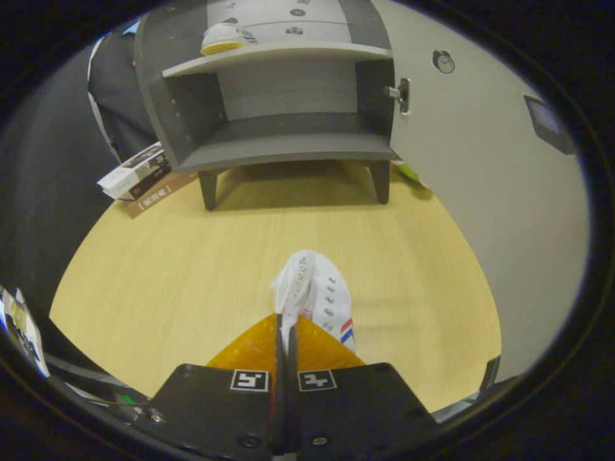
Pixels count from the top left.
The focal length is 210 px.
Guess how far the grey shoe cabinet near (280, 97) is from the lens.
420mm.
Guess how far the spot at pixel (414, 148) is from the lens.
226mm.
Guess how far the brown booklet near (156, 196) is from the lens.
400mm.
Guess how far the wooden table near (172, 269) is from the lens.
266mm.
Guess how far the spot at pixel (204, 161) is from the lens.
277mm.
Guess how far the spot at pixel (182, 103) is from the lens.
239mm.
